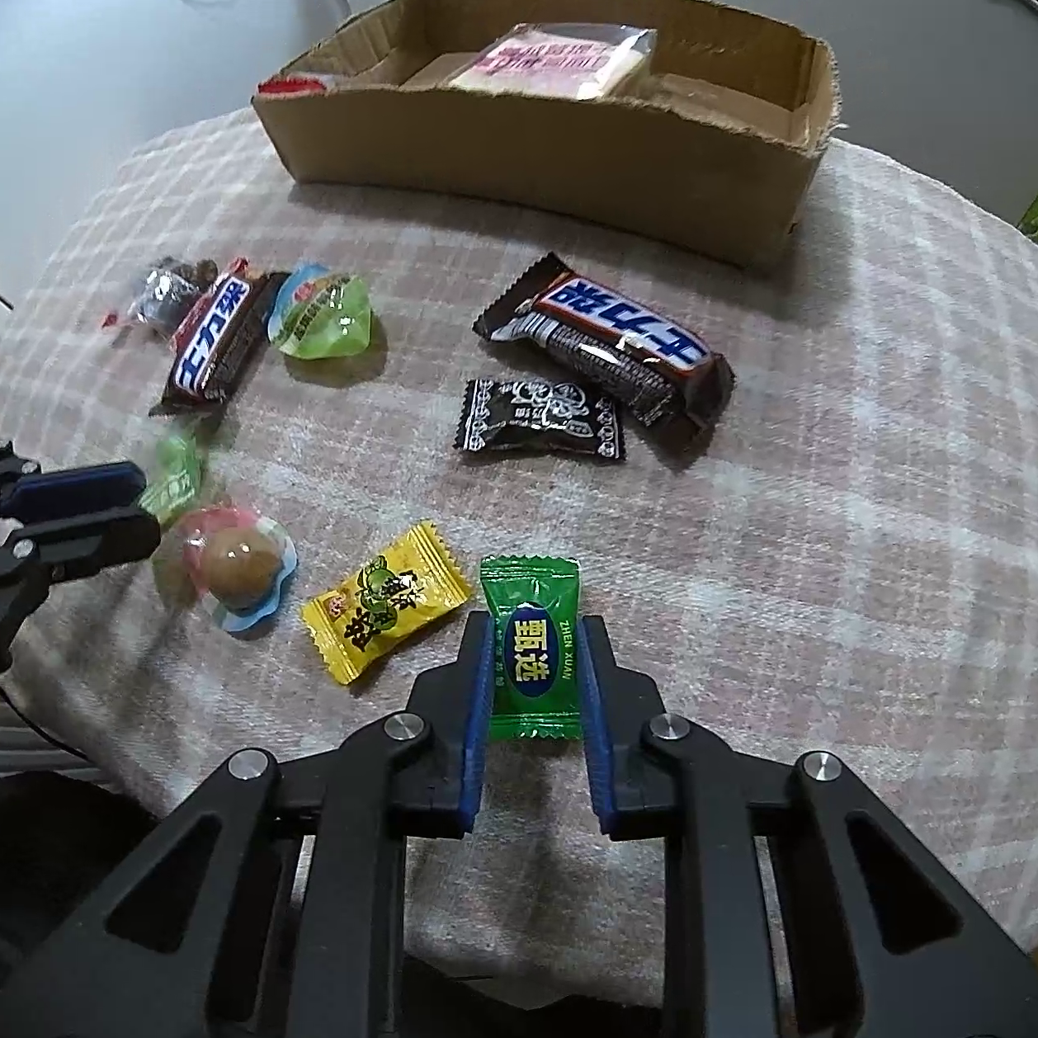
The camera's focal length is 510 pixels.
What horizontal direction, left or right, takes the cardboard box at x=549, y=156 to the green jelly cup in this picture?
A. left B. right
A.
If the robot picked up the dark green candy at x=532, y=648 and carried it over to the cardboard box at x=549, y=156, would it move up or down in the image?
A. up B. down
A.
State which way the brown ball must move sideways for it to be horizontally centred in the photo.
A. right B. left
A.
To be placed on the yellow candy at x=384, y=610, does the cardboard box at x=549, y=156 have to go down or up in the frame?
A. up B. down
B.
